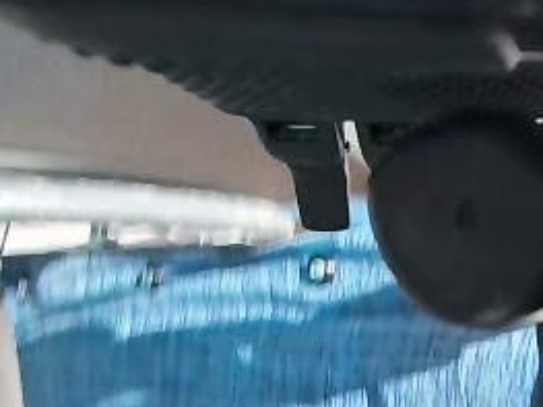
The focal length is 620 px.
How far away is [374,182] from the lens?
80 mm

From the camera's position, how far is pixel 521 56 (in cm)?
6.6

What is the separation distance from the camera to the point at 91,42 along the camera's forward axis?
0.072 meters

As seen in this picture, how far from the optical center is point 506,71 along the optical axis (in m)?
0.068

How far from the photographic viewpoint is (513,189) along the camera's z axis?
0.225 feet

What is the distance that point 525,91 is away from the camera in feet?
0.230

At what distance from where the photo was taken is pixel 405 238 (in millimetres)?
78

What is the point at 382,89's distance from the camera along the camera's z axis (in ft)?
0.247

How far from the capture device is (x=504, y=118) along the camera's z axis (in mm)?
70
